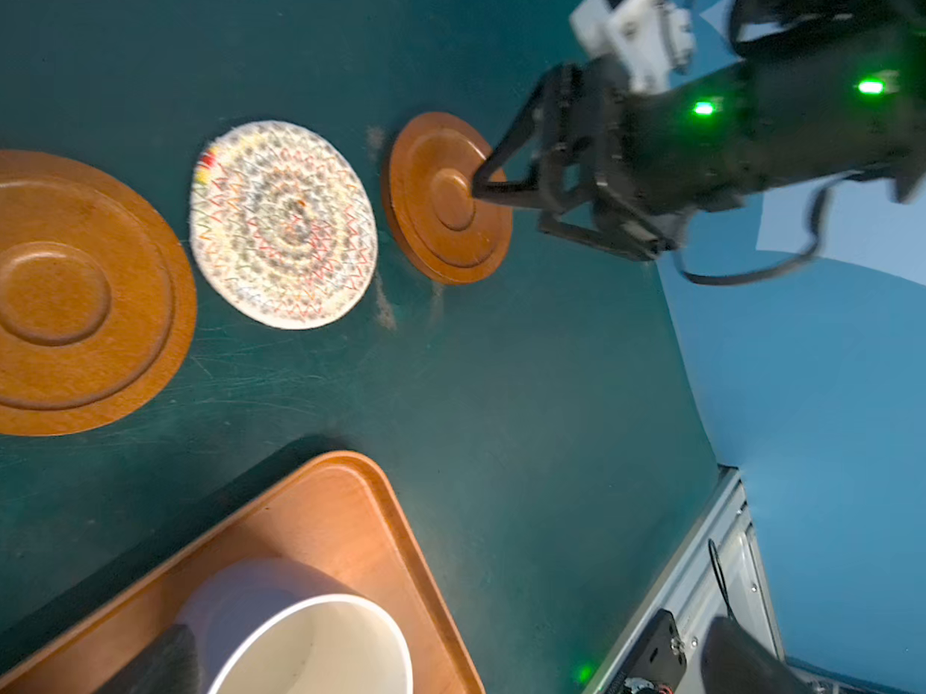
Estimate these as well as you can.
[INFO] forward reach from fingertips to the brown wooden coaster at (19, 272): 13.6cm.
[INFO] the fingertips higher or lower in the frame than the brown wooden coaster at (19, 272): Lower.
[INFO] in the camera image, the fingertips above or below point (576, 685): Above.
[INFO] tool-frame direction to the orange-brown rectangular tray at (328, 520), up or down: Down.
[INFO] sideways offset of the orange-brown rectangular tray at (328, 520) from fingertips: Left 6.5cm.
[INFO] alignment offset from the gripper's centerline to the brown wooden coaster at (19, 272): Left 17.2cm, up 2.3cm.
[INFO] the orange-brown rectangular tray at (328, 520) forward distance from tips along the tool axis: 15.0cm.
